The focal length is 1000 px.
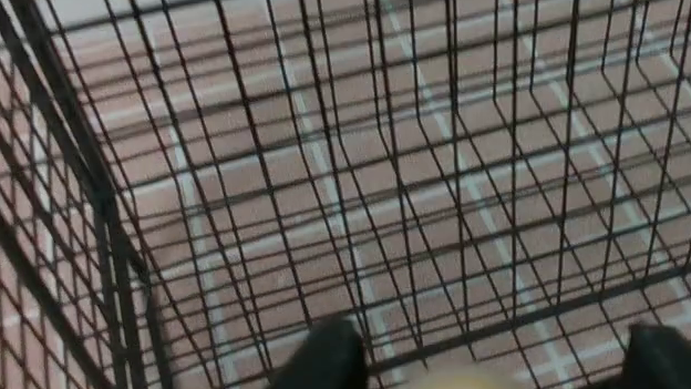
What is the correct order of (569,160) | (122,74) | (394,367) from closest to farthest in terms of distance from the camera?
(394,367)
(569,160)
(122,74)

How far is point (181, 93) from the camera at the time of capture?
42.0cm

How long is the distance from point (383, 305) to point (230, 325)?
0.051 m

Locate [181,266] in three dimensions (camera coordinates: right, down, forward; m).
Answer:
(-0.056, 0.025, 0.359)

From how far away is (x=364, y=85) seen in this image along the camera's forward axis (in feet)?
1.363

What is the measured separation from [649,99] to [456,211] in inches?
3.84

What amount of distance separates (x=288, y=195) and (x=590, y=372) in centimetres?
13.2

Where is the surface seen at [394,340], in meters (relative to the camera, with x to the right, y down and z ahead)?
(0.016, 0.048, 0.331)

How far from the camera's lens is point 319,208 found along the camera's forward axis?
365mm

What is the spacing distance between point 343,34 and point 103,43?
101mm

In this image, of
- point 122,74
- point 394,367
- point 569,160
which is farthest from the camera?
point 122,74

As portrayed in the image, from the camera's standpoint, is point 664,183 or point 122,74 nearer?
point 664,183

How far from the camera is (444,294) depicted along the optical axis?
13.37 inches

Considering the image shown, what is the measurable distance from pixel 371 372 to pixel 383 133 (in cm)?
11.0

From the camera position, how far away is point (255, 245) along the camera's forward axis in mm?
364

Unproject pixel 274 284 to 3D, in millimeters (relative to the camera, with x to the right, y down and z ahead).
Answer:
(-24, 31, 352)

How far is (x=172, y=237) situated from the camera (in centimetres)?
36.9

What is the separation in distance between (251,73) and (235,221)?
7.9 centimetres

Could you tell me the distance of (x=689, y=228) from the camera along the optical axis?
348 millimetres

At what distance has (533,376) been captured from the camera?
312mm

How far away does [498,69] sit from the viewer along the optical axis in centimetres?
41.5

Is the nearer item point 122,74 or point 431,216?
point 431,216
